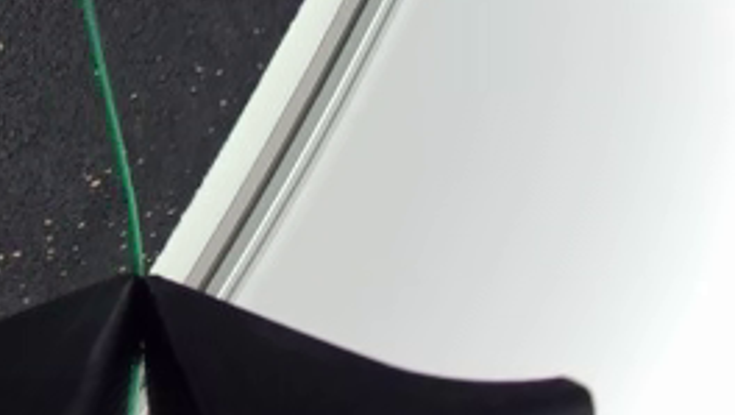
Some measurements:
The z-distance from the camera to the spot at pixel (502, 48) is 58.8 cm.
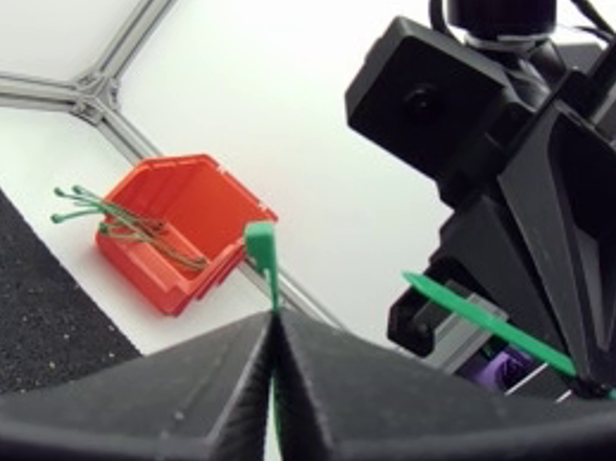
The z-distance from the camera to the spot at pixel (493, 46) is 23.3 cm.
